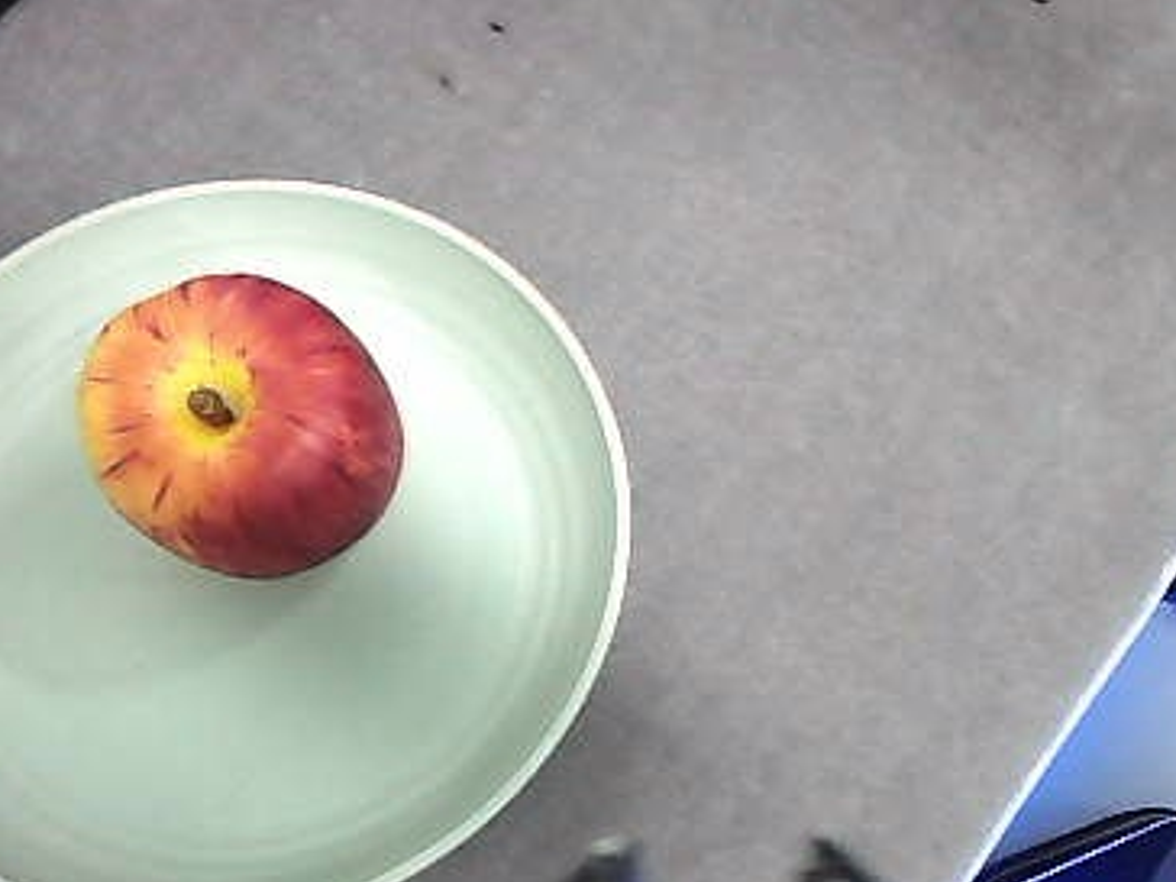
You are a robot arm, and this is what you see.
If a claw at its widest opening fit the apple with no room to spare, could it pick up the green plate seen at (153, 744)? no
Say someone nudges the apple straight away from the middle of the picture. Would it slide left or right? left
From a fixed spot the same distance from both, which of the green plate seen at (153, 744) or the apple would need more zoom to fill the frame? the apple
